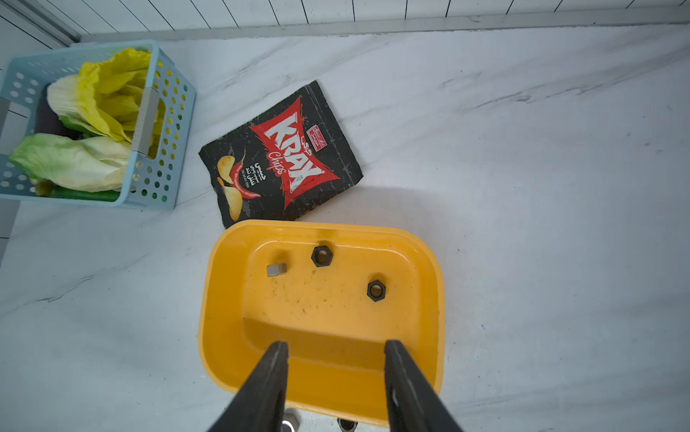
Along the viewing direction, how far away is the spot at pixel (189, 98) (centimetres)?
38.3 cm
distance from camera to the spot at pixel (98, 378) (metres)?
0.345 m
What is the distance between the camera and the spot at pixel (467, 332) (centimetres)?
26.6 cm
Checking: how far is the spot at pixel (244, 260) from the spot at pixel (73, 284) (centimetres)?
30.6 cm
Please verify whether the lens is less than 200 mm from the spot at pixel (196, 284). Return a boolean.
false
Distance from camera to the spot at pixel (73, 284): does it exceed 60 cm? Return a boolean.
false
